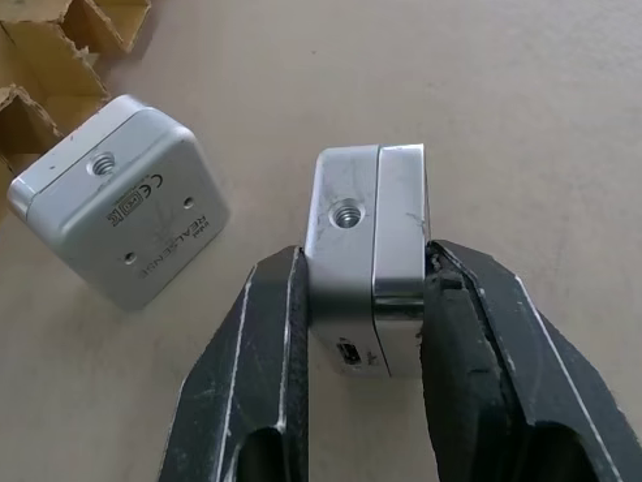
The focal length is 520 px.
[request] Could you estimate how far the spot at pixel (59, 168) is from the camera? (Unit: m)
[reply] About 0.116 m.
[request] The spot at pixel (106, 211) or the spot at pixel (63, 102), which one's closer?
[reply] The spot at pixel (106, 211), I think.
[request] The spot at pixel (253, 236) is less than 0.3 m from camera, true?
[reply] yes
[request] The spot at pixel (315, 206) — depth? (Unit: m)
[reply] Estimated at 0.104 m.
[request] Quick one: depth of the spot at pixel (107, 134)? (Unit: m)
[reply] It's about 0.121 m away.
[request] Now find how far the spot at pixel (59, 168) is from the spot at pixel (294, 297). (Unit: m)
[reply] Around 0.071 m.
